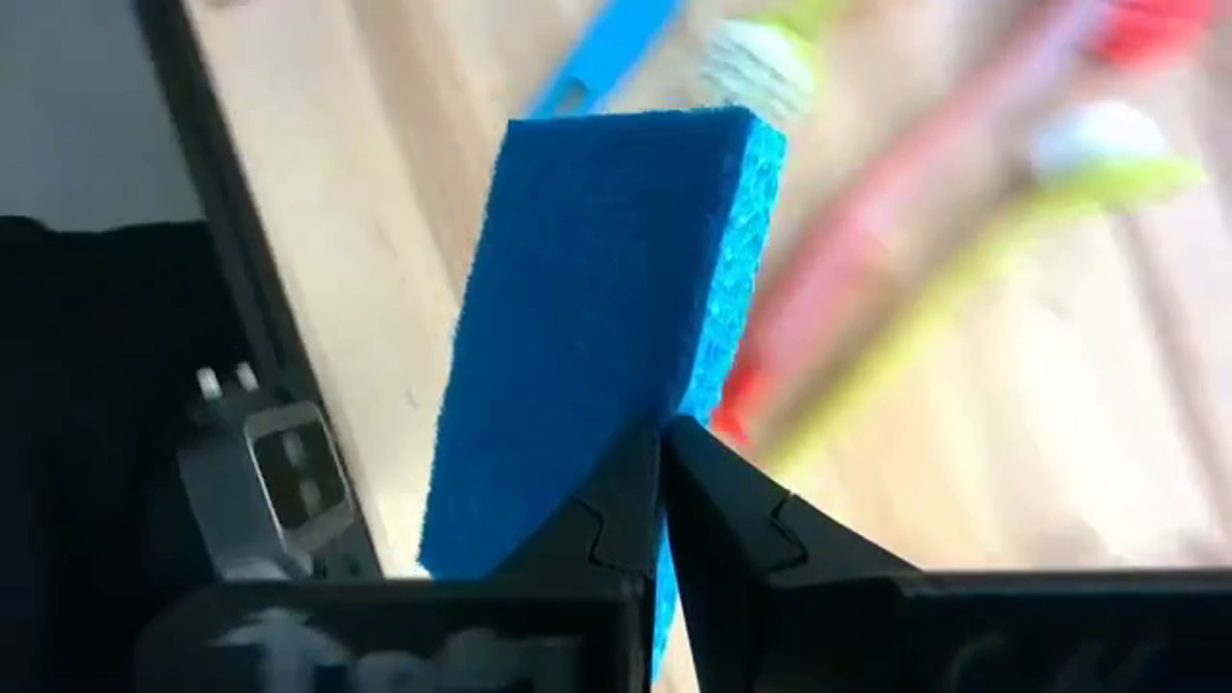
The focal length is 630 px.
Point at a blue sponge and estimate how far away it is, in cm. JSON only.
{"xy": [630, 199], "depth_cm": 11.4}
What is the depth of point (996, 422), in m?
0.246
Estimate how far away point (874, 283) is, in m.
0.246
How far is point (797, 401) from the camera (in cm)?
24.8
